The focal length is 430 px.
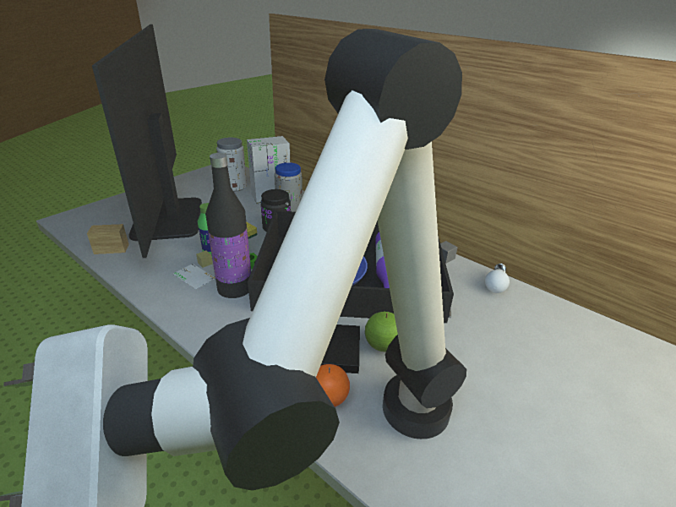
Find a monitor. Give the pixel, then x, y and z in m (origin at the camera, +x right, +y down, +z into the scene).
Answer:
[144,140], at (-0.437, -0.254, 0.971)

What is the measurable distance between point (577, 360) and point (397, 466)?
1.359ft

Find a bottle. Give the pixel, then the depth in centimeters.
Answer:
(227, 233), 82.7 centimeters

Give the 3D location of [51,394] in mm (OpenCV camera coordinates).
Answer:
(-219, 107, 329)

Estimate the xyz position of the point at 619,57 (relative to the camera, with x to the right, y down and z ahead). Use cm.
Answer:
(59.3, -41.2, 90.6)

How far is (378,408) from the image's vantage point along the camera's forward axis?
69.4 cm

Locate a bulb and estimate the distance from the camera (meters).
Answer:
(497, 279), 0.927 meters

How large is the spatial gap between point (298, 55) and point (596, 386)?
1.300m

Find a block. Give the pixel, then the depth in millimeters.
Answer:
(107,238), 1018 millimeters

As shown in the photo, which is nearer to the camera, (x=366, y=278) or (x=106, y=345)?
(x=106, y=345)

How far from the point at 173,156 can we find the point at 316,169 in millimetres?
1136

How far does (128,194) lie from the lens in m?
0.822

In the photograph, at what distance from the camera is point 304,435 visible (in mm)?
291

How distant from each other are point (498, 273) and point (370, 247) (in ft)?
1.040

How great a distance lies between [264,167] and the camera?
1.229m

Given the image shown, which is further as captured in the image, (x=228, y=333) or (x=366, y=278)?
(x=366, y=278)

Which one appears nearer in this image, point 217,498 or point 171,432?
point 171,432

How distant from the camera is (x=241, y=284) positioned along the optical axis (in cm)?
90.2

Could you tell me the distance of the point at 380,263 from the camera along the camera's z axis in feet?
3.109

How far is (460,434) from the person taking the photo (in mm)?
659

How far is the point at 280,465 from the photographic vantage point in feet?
0.967
